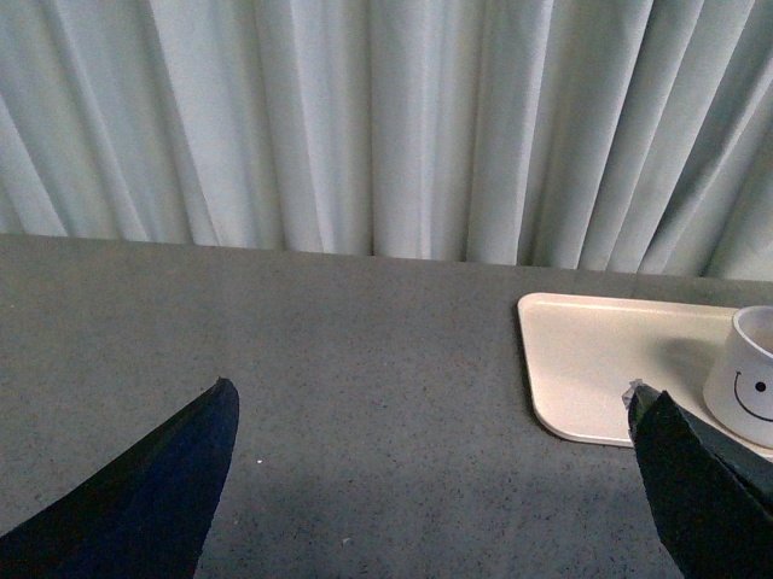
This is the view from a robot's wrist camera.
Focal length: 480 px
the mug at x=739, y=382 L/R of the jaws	right
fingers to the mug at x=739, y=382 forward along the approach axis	22cm
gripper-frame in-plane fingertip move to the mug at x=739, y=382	right by 27cm / down by 18cm
